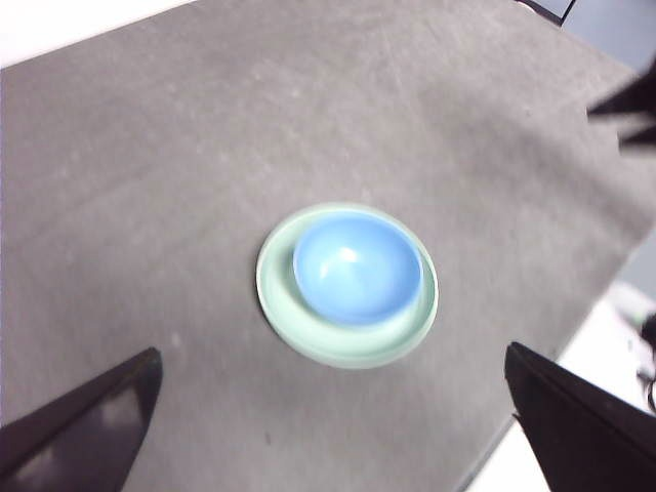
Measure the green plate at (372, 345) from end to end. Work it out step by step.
Actual size ≈ 20.9 cm
Opposite edges: (257, 285), (437, 285)
Apparent size = 437 - 257 = 180 px
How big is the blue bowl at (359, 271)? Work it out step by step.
Actual size ≈ 13.9 cm
Opposite edges: (301, 294), (413, 242)
Apparent size = √((413 - 301)² + (294 - 242)²) = 123 px
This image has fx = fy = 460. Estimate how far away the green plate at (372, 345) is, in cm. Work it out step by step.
Depth = focal length × actual size / apparent size = 460 × 20.9 / 180 = 53.4 cm
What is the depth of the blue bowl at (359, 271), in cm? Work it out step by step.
Depth = focal length × actual size / apparent size = 460 × 13.9 / 123 = 52.0 cm
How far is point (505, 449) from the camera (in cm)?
45.7
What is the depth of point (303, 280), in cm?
49.6
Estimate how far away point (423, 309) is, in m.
0.530
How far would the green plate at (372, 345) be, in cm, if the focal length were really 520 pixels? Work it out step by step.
Depth = focal length × actual size / apparent size = 520 × 20.9 / 180 = 60.4 cm
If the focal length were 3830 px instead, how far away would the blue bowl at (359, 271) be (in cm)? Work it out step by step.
Depth = focal length × actual size / apparent size = 3830 × 13.9 / 123 = 432.8 cm
